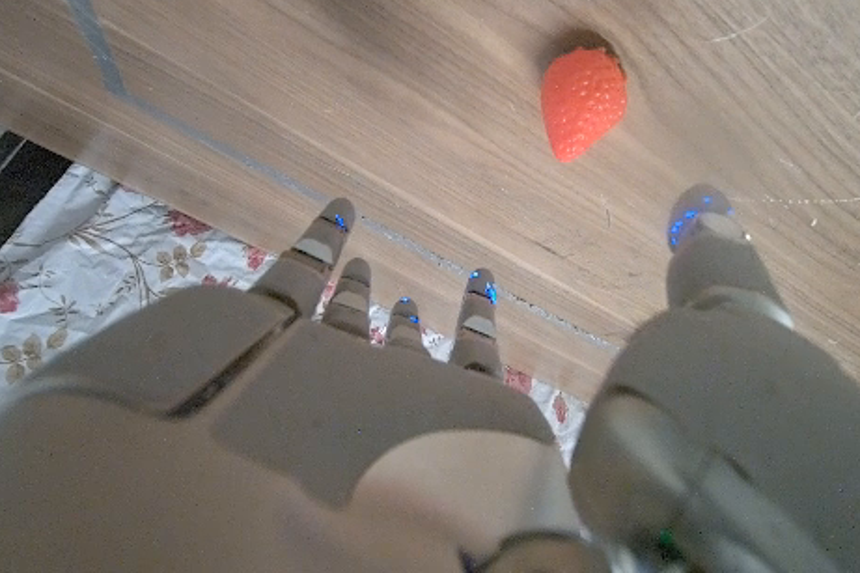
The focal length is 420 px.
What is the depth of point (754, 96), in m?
0.191
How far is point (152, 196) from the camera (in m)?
0.562
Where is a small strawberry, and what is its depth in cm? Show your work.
Position in the image: (582, 79)
Edge pixels: (544, 112), (625, 92)
Apparent size = √((625 − 544)² + (112 − 92)²) = 83 px
Actual size ≈ 3.5 cm
Depth = focal length × actual size / apparent size = 420 × 3.5 / 83 = 17.7 cm
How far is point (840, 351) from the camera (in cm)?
35.8
